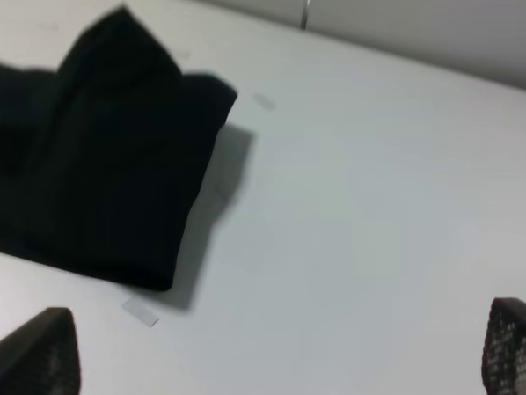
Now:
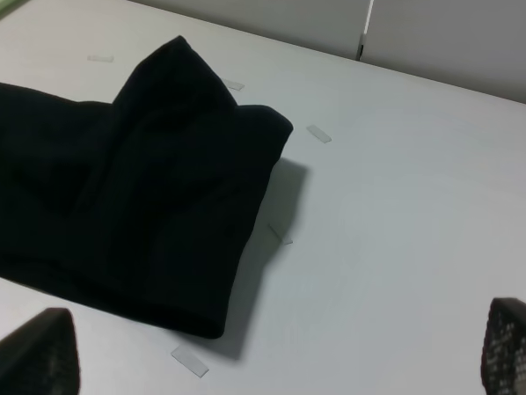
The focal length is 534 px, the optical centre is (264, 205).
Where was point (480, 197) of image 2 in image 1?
[413, 160]
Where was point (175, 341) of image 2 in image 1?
[126, 294]
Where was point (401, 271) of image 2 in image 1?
[339, 227]
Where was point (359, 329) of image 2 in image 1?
[299, 280]
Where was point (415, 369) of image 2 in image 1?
[349, 314]
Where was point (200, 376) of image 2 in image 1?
[150, 325]
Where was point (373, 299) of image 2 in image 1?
[313, 253]
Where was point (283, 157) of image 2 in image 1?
[229, 122]
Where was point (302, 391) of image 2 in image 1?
[246, 336]
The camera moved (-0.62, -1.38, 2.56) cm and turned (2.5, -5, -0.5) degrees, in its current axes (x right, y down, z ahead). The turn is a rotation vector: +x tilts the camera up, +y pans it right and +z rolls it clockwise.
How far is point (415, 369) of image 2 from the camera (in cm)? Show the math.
Match in image 1: (349, 314)
Lens distortion: small
With the camera's turn undone = (349, 314) rotated by (-2.5, 5, 0.5) degrees = (398, 342)
Shift in y = 342 − 369 = -27 px
Pixels from centre = 342 − 205 = 137 px
Depth = (focal length × move down − pixels from centre × move ahead) ÷ shift = (534 × (-1.38) − 137 × 2.56) ÷ (-27) = (-736.92 − 350.72) ÷ (-27) = -1087.64 ÷ (-27) = 40.3 cm
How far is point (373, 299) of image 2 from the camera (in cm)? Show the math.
Match in image 1: (313, 253)
Lens distortion: small
With the camera's turn undone = (313, 253) rotated by (-2.5, 5, 0.5) degrees = (360, 278)
Shift in y = 278 − 299 = -21 px
Pixels from centre = 278 − 205 = 73 px
Depth = (focal length × move down − pixels from centre × move ahead) ÷ shift = (534 × (-1.38) − 73 × 2.56) ÷ (-21) = (-736.92 − 186.88) ÷ (-21) = -923.8 ÷ (-21) = 44.0 cm
